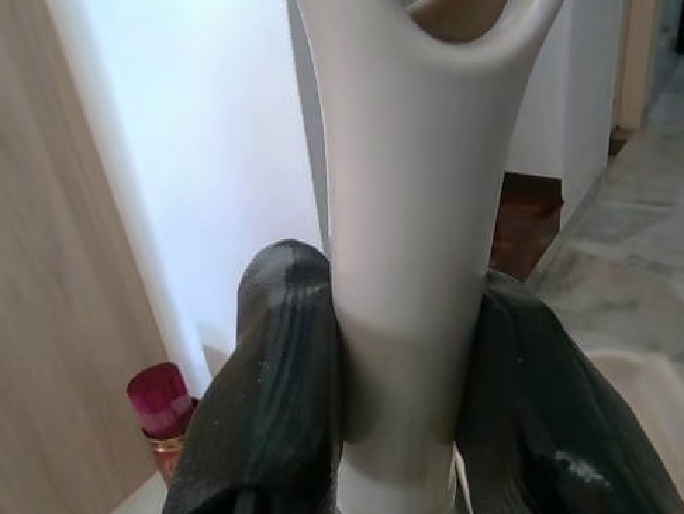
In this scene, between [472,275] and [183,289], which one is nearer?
[472,275]

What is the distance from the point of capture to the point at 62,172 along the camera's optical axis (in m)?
0.900

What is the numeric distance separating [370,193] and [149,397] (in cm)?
94.0

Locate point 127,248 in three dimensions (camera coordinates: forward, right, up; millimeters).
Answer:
(1025, -383, 16)

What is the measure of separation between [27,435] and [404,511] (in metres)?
1.018

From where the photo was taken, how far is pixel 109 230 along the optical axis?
3.236ft

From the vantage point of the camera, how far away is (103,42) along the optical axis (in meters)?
0.815

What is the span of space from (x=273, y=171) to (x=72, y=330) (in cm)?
50.1

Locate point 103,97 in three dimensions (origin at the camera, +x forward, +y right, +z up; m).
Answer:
(0.873, -0.364, 0.244)

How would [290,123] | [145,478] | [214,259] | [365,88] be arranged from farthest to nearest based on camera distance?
[145,478], [214,259], [290,123], [365,88]

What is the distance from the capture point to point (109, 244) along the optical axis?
0.992m

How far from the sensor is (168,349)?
1.148 meters

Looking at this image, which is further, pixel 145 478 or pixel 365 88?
pixel 145 478

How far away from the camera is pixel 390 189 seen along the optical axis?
66mm

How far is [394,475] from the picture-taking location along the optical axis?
9.3 cm

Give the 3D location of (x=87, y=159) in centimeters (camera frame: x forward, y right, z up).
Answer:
(93.0, -41.2, 15.8)

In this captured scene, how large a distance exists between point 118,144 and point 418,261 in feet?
3.034

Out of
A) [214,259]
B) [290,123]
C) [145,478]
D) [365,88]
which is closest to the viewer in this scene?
[365,88]

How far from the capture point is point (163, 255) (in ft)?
3.193

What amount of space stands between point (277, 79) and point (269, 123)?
6.0 centimetres

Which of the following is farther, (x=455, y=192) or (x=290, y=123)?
(x=290, y=123)

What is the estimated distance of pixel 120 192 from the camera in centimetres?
96.6
